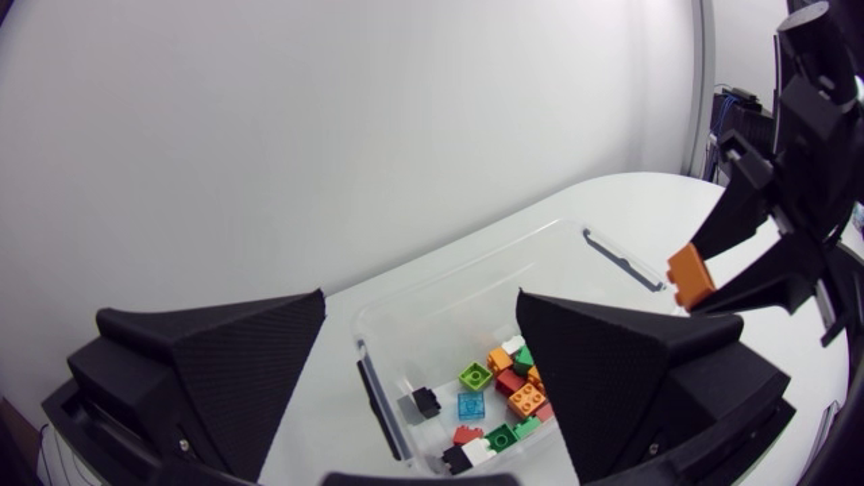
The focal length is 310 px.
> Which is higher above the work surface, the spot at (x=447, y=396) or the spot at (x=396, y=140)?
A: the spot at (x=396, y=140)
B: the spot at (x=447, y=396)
A
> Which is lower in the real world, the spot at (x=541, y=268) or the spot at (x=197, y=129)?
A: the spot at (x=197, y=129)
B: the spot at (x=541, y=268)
B
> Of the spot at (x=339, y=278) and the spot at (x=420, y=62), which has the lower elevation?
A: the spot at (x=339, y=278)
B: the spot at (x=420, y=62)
A
